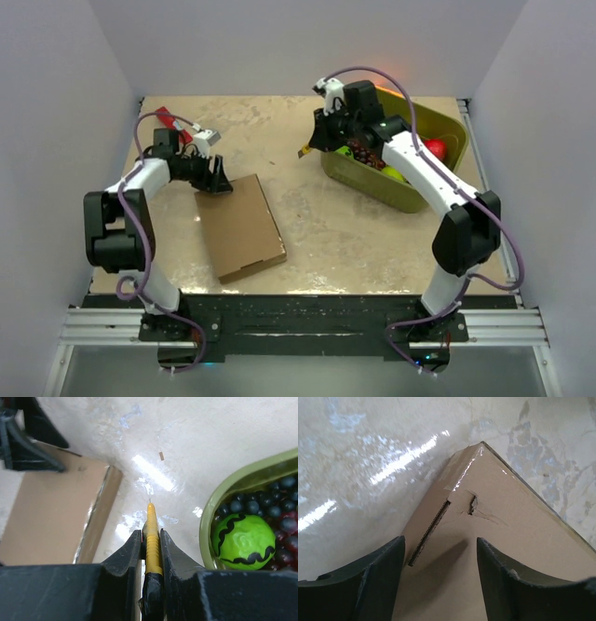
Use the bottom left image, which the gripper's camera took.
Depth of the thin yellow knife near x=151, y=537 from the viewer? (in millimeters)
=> 128 mm
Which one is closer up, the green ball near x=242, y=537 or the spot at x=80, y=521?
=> the green ball near x=242, y=537
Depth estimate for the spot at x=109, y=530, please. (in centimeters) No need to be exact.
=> 39 cm
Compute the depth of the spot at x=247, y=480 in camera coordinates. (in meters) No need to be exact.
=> 0.20 m
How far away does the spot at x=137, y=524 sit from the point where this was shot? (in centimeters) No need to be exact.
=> 37 cm
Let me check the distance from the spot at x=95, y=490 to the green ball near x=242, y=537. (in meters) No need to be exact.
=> 0.25 m
